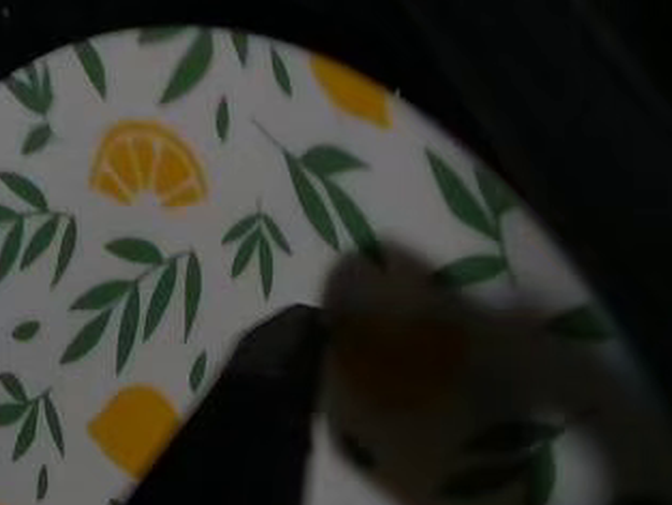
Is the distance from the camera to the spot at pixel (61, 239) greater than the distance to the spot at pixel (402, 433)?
yes
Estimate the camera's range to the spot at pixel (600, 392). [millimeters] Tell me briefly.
Approximately 97 mm.
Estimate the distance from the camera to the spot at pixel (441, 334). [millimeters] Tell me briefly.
Estimated at 109 mm.
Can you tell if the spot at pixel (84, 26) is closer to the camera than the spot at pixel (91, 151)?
no
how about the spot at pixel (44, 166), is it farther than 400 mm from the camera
no
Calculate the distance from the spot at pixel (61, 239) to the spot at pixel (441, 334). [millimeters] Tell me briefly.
About 77 mm apart.
